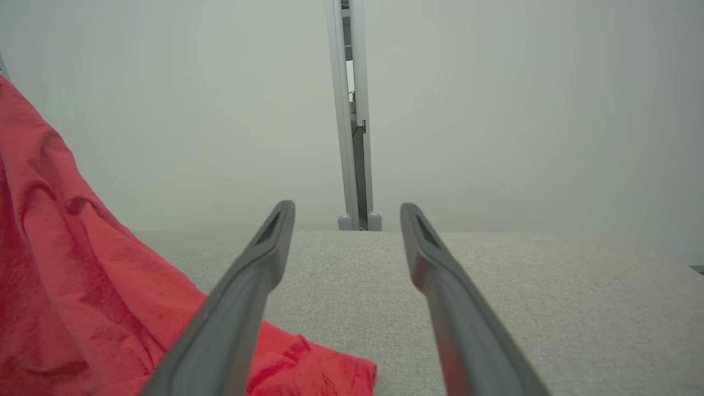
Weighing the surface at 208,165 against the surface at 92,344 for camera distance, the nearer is the surface at 92,344.
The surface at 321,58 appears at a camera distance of 622 mm.
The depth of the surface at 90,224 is 219 mm.
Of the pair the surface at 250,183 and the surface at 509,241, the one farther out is the surface at 250,183.
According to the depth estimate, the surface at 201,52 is 647 mm from the camera.
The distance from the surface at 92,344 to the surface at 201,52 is 708 mm.
